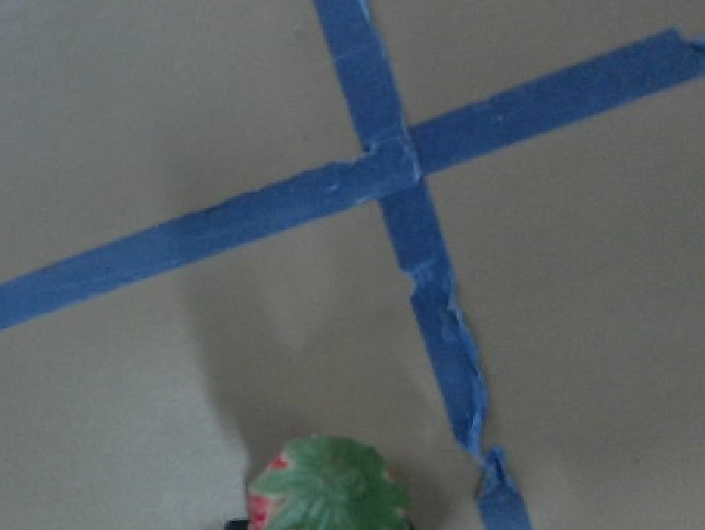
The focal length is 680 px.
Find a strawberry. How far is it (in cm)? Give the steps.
Pixel: (328, 505)
Edges: (249, 523), (407, 523)
Size in pixels = 407 − 249 = 158 px
Physical size ≈ 3.0 cm
Distance = focal length × physical size ÷ size in pixels = 680 × 3.0 ÷ 158 = 12.9 cm
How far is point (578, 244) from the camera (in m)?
0.13
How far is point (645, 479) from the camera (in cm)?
14.3
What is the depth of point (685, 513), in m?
0.14
